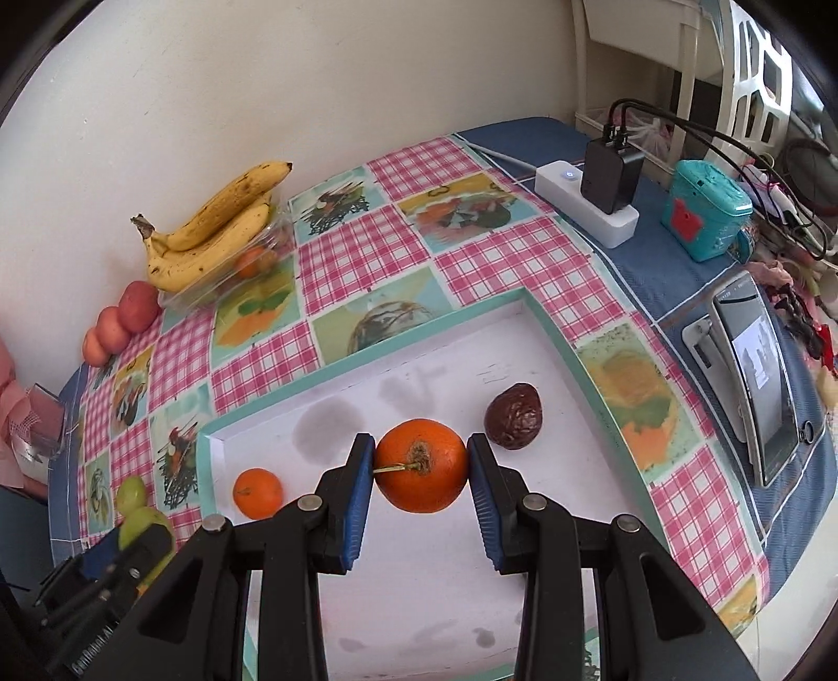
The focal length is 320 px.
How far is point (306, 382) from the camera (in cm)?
22.7
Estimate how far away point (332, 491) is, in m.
0.080
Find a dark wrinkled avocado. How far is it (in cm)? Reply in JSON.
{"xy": [513, 415], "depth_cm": 17.7}
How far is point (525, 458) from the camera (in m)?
0.192
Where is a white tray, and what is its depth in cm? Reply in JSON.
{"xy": [423, 604], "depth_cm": 16.2}
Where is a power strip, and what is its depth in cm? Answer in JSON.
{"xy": [557, 180], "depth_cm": 26.8}
